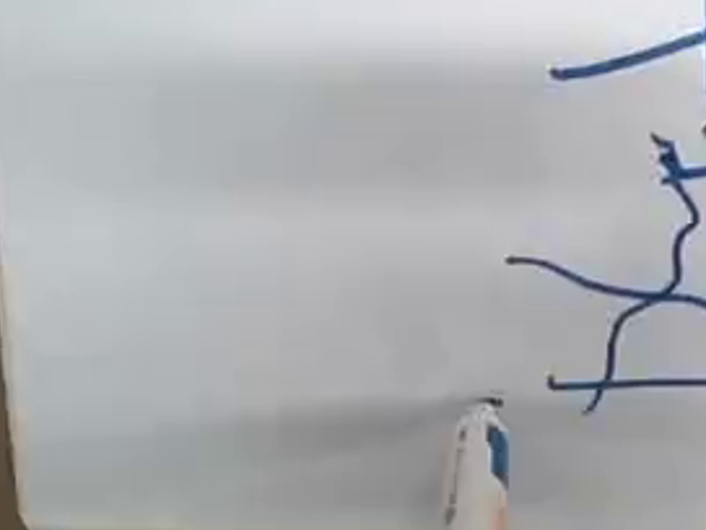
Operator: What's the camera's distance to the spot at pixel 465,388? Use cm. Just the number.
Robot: 26.4
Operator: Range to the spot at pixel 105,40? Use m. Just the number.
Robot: 0.245
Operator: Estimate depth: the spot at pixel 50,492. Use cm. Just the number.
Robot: 28.6
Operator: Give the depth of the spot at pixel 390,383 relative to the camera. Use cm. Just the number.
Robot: 26.6
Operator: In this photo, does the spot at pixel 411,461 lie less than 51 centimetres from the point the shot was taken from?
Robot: Yes.
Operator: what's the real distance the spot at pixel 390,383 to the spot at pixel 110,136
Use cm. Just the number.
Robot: 9.1
